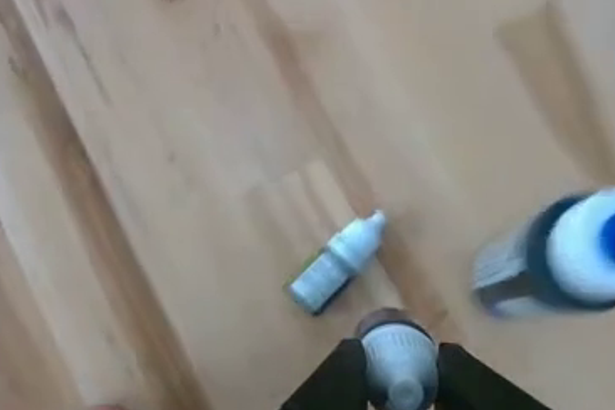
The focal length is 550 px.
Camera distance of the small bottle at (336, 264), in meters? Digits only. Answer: 0.214
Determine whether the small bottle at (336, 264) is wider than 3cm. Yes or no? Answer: no
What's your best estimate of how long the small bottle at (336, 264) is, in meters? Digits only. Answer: 0.051
